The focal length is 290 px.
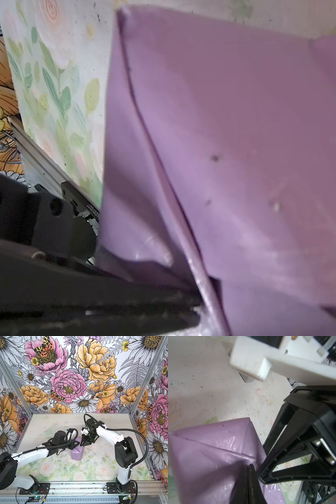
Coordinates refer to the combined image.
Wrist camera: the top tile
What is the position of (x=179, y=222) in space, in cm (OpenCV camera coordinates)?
(0.3, 1.3, 7.6)

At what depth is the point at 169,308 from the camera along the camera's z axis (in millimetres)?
80

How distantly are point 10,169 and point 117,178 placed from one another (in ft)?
2.293

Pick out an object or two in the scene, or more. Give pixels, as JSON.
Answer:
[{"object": "paper", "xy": [263, 142]}]

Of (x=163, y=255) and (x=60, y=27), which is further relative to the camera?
(x=60, y=27)

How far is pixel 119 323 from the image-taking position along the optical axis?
0.254 ft

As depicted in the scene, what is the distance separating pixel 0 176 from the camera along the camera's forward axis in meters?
0.142

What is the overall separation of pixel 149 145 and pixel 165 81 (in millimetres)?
15

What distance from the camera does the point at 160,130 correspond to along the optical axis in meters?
0.072

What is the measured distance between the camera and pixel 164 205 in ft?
0.259

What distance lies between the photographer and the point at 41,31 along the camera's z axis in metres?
0.437

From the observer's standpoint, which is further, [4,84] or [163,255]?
[4,84]

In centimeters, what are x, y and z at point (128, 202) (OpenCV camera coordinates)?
(-1.1, 1.0, 9.5)

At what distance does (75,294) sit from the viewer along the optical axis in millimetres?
82

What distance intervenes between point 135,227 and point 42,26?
0.406 m

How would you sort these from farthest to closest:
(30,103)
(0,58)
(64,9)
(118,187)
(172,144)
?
(0,58) → (30,103) → (64,9) → (118,187) → (172,144)

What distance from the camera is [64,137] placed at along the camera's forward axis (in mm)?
493

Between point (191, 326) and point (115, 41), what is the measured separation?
0.238 ft
